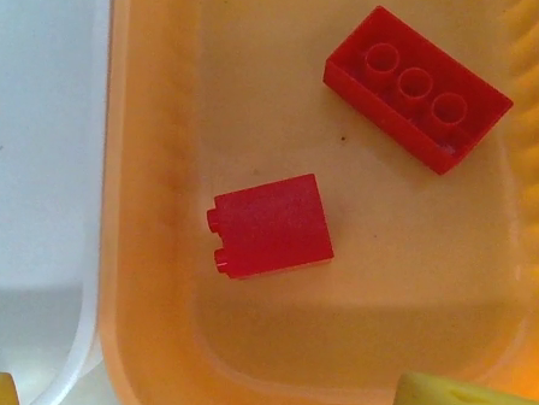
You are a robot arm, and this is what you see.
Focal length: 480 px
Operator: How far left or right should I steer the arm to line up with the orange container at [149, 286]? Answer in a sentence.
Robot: Centering the tool tip on the orange container at [149, 286] calls for a sideways translation of 0.020 metres to the left.
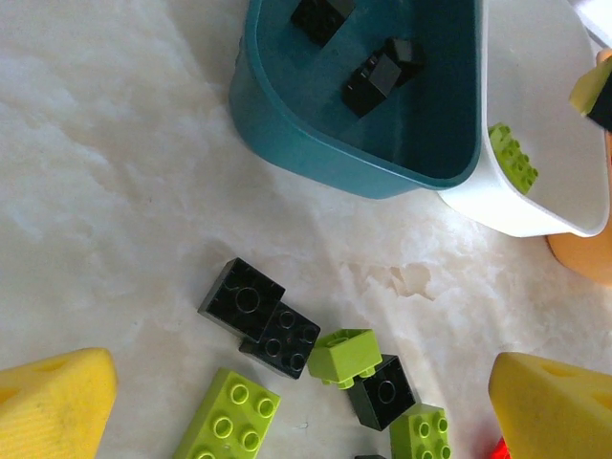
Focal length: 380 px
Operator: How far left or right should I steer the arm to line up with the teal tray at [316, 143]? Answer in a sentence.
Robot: Centering the tool tip on the teal tray at [316, 143] calls for a sideways translation of 0.006 metres to the right.
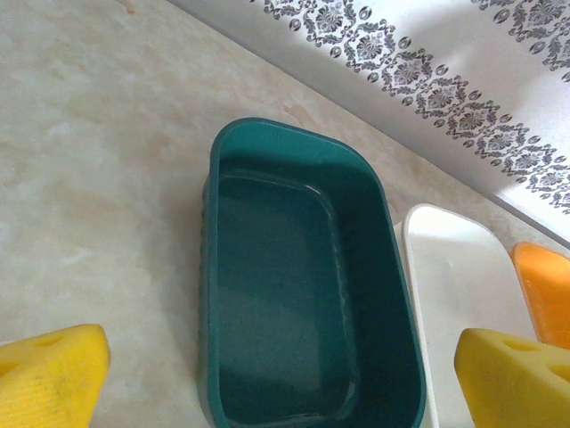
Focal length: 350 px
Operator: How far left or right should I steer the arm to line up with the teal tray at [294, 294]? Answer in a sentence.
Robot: Centering the tool tip on the teal tray at [294, 294] calls for a sideways translation of 0.011 metres to the right.
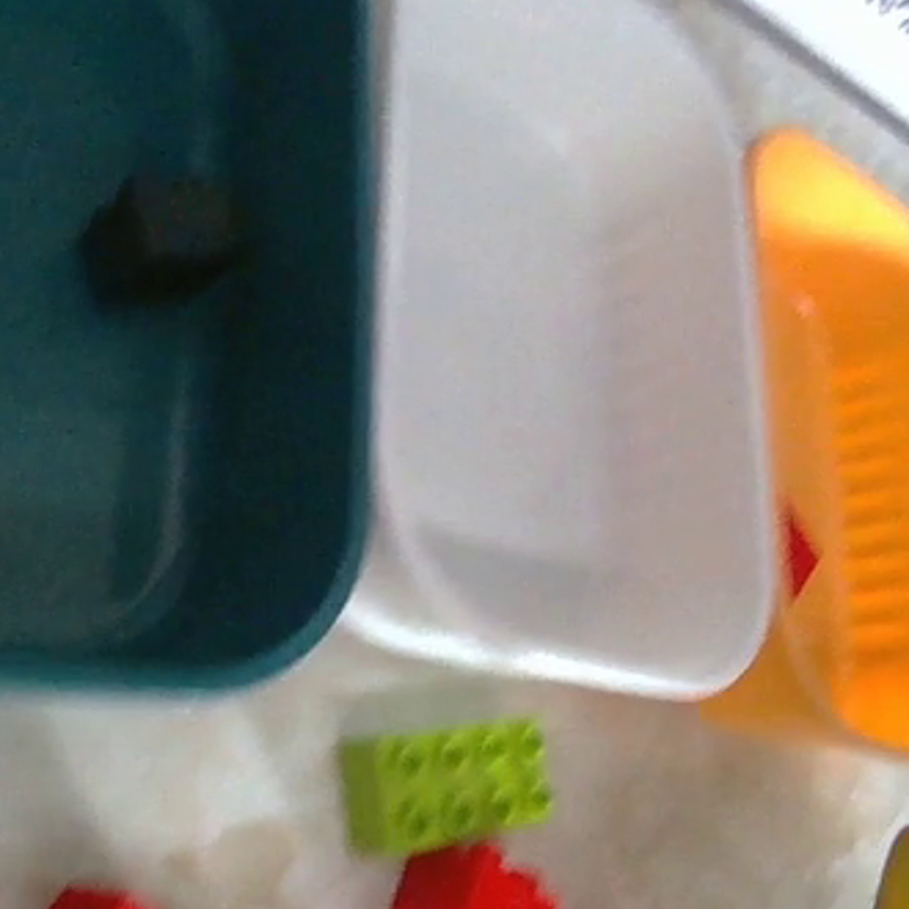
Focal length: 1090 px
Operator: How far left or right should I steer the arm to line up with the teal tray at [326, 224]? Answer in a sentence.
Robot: Centering the tool tip on the teal tray at [326, 224] calls for a sideways translation of 0.003 metres to the left.
